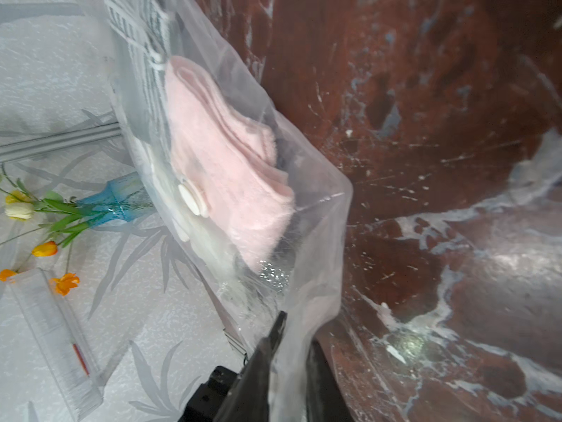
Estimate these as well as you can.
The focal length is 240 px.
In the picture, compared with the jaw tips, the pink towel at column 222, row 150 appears higher.
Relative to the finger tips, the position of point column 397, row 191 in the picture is higher.
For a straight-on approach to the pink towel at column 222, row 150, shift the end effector 5.8 cm to the left and 4.1 cm up.
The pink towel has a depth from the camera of 20.6 cm.
